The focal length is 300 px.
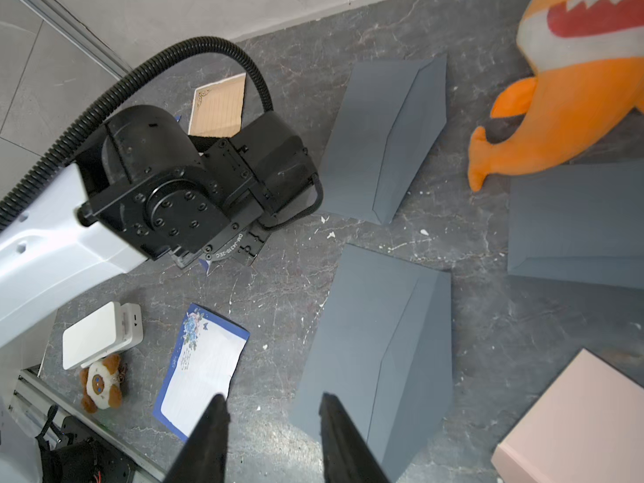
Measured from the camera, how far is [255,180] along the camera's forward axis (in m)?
0.206

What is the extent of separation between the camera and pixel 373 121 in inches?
16.68

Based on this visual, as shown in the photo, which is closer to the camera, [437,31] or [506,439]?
[506,439]

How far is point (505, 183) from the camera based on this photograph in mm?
354

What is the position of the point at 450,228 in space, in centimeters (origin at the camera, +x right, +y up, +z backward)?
(14.2, 1.4, -36.1)

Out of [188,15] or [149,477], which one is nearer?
[149,477]

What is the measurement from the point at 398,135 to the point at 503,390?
11.35 inches

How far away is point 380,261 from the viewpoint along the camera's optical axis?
37.5 cm

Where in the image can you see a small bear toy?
[101, 383]

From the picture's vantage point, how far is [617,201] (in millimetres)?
321

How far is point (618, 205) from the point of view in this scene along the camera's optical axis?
320mm

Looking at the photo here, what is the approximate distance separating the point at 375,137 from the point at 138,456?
0.564m

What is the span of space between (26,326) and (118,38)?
749 mm

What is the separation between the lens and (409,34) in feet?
1.438

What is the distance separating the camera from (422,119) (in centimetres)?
40.3

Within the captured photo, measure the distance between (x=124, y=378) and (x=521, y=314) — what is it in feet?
1.871

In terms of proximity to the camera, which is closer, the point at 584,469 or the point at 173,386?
the point at 584,469

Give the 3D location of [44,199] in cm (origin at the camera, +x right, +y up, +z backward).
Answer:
(-15.7, 2.2, -14.5)
